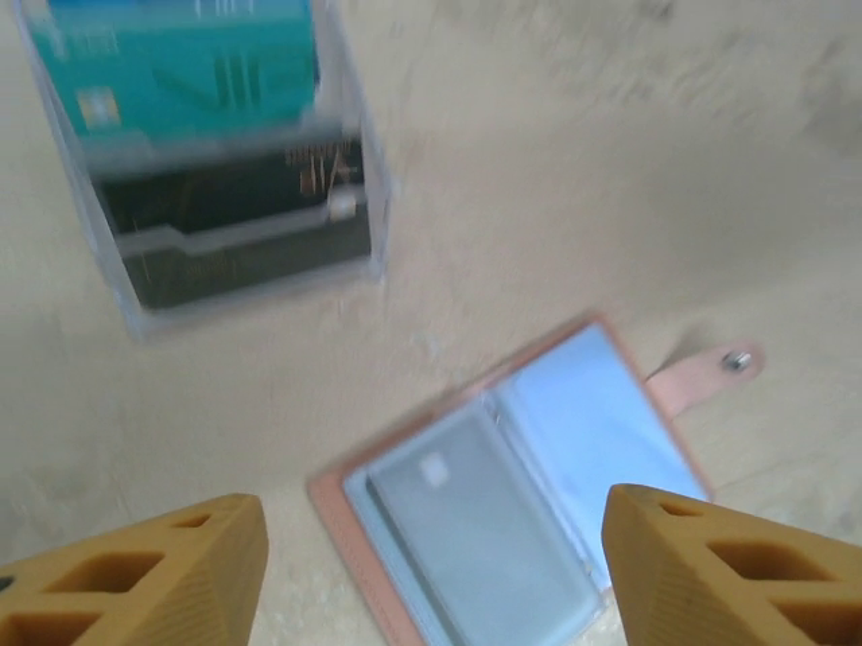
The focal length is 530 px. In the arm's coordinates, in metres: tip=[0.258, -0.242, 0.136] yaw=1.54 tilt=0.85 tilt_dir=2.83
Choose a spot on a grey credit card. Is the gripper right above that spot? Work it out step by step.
Grey credit card: at (499, 571)
Where the gripper would land: (335, 511)
Offset right in the picture ≈ 0.064 m
Offset up in the picture ≈ -0.022 m
Picture right, in the arm's axes = (cos(yaw), sin(yaw)) = (cos(1.54), sin(1.54)) = (0.031, 1.000)
Picture up, in the arm's axes = (-sin(yaw), cos(yaw)) = (-1.000, 0.031)
Move = offset right · picture right + offset up · picture up = 0.064 · (0.031, 1.000) + (-0.022) · (-1.000, 0.031) = (0.024, 0.063) m
New position = tip + move = (0.258, -0.242) + (0.024, 0.063) = (0.282, -0.179) m
Distance to move = √(0.024² + 0.063²) = 0.067 m
Lined up (within 0.02 m)? 0.067 ≥ 0.02, so no
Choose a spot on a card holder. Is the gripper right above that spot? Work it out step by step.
Card holder: at (462, 521)
Where the gripper would land: (335, 511)
Offset right in the picture ≈ 0.048 m
Offset up in the picture ≈ -0.004 m
Picture right, in the arm's axes = (cos(yaw), sin(yaw)) = (cos(1.54), sin(1.54)) = (0.031, 1.000)
Picture up, in the arm's axes = (-sin(yaw), cos(yaw)) = (-1.000, 0.031)
Move = offset right · picture right + offset up · picture up = 0.048 · (0.031, 1.000) + (-0.004) · (-1.000, 0.031) = (0.005, 0.048) m
New position = tip + move = (0.258, -0.242) + (0.005, 0.048) = (0.263, -0.194) m
Distance to move = √(0.005² + 0.048²) = 0.048 m
Lined up (within 0.02 m)? 0.048 ≥ 0.02, so no
